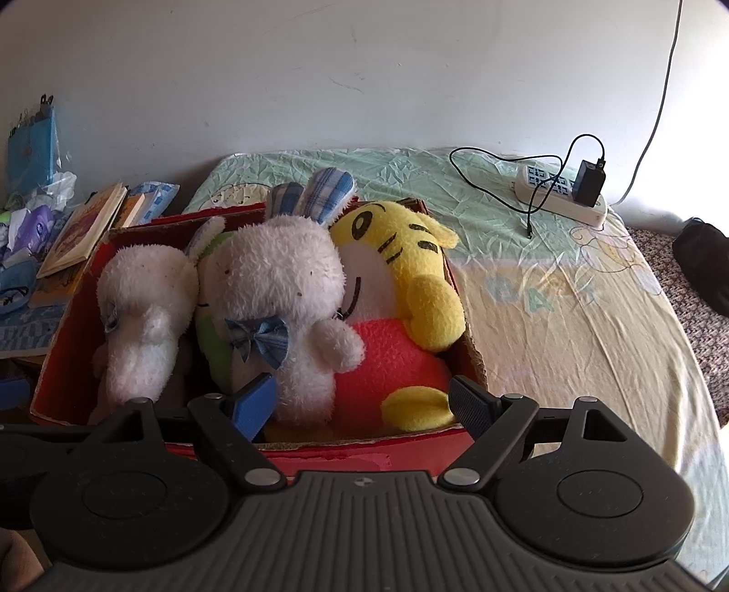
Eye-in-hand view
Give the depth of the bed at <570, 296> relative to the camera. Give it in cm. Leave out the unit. 37.1
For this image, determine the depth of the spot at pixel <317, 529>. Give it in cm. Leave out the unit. 4.3
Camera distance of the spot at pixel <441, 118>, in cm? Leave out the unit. 56.4
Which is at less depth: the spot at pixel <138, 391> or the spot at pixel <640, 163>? spot at pixel <138, 391>
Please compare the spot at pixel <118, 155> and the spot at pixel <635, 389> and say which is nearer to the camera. spot at pixel <635, 389>
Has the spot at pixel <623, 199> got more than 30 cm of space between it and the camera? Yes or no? Yes.
